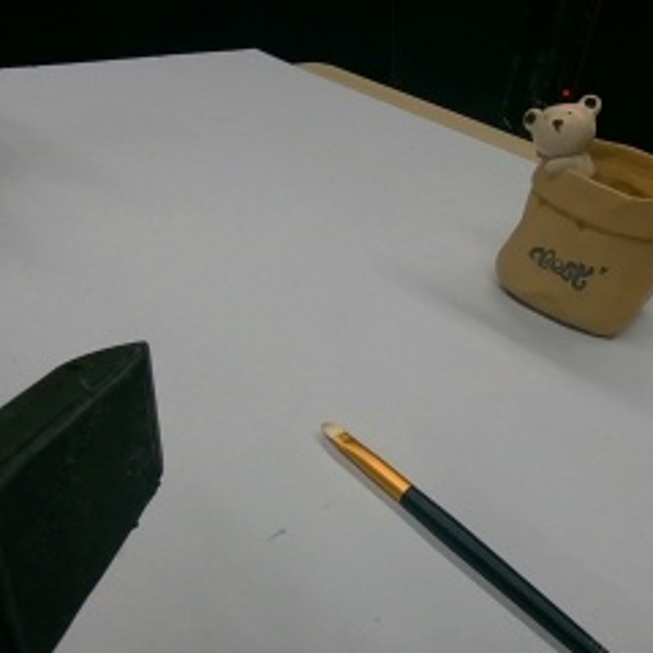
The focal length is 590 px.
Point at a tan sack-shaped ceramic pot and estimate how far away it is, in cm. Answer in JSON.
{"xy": [583, 254], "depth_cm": 27.9}
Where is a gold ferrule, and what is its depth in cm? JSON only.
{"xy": [379, 472], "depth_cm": 21.0}
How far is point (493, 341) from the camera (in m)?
0.290
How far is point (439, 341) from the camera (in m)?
0.285
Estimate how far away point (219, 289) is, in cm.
29.8
